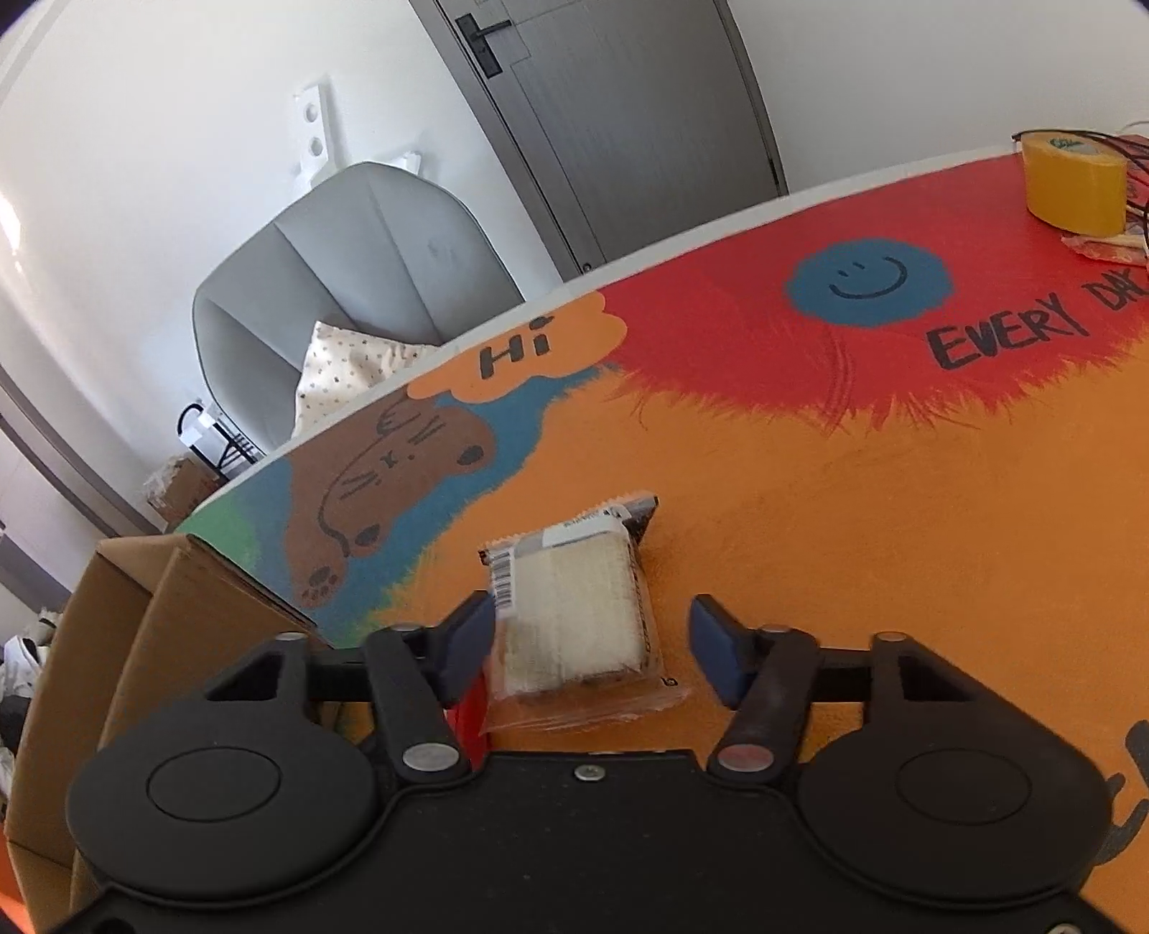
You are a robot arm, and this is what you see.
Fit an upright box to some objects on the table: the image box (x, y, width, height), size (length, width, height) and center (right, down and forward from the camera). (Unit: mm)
1. clear plastic packet: [480, 493, 208, 238], [78, 54, 42], [3, 45, 165] mm

